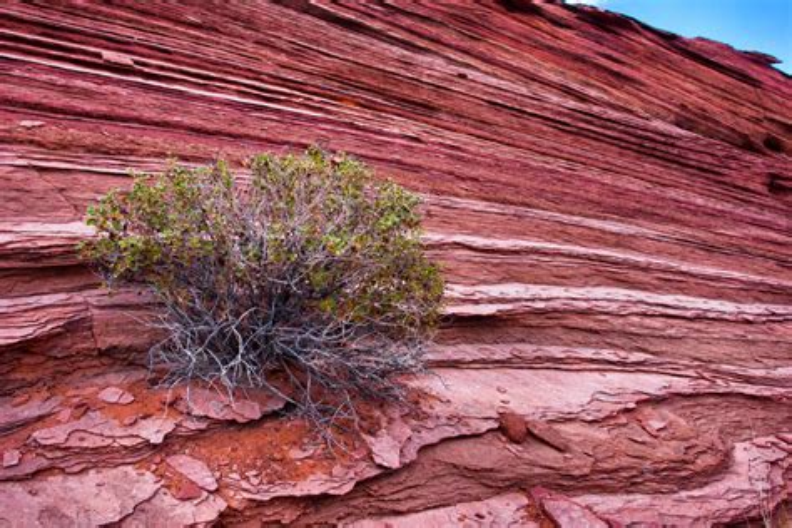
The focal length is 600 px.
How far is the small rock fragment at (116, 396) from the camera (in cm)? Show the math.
Edge pixels: (98, 392), (135, 399)
True size ≈ 22.4 cm
Apparent size = sqrt((135 - 98)^2 + (399 - 392)^2) = 38 px
Distance from the camera = focal length * true size / apparent size = 600 * 22.4 / 38 = 353.7 cm
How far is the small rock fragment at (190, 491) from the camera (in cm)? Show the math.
Edge pixels: (173, 490), (203, 490)
True size ≈ 16.1 cm
Apparent size = 203 - 173 = 30 px
Distance from the camera = focal length * true size / apparent size = 600 * 16.1 / 30 = 322.0 cm
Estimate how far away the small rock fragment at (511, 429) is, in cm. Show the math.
Edge pixels: (513, 412), (513, 442)
True size ≈ 23.2 cm
Apparent size = 442 - 412 = 30 px
Distance from the camera = focal length * true size / apparent size = 600 * 23.2 / 30 = 464.0 cm
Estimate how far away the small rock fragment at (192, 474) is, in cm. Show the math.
Edge pixels: (170, 456), (217, 488)
True size ≈ 31.6 cm
Apparent size = sqrt((217 - 170)^2 + (488 - 456)^2) = 57 px
Distance from the camera = focal length * true size / apparent size = 600 * 31.6 / 57 = 332.6 cm
